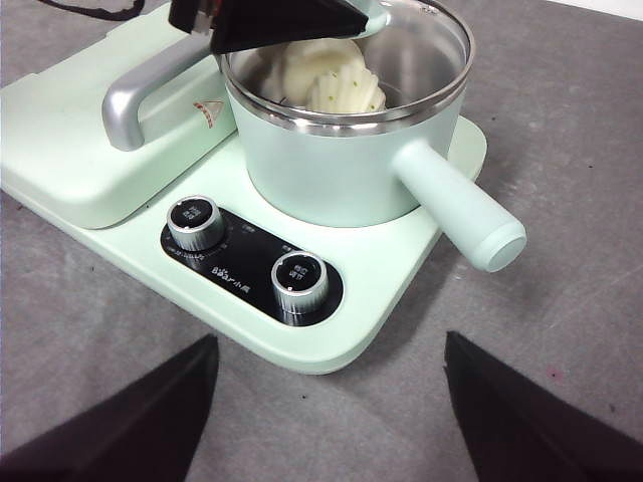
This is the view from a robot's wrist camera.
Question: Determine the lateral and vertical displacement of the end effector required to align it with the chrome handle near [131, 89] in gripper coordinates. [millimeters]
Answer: left by 129 mm, up by 56 mm

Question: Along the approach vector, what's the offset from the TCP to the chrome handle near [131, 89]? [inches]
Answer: 8.1 in

